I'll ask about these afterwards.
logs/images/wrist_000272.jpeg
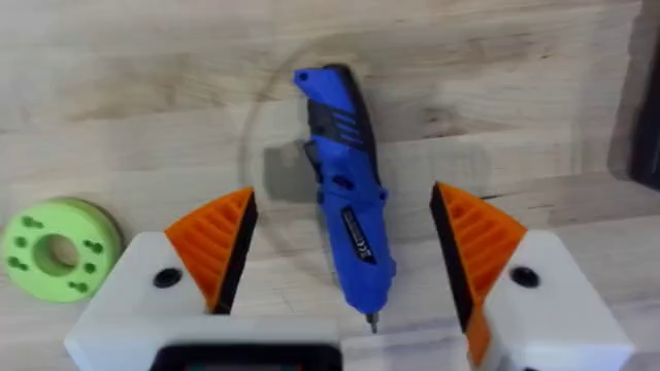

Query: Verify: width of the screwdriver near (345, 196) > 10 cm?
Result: no
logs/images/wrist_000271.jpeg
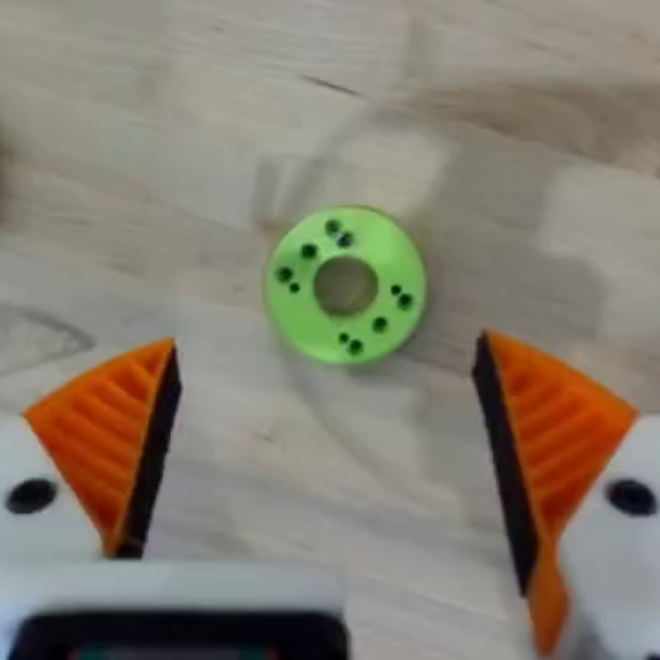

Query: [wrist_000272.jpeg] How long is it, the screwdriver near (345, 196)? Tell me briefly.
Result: Based on the photo, the length of the screwdriver near (345, 196) is estimated at 19.7 cm.
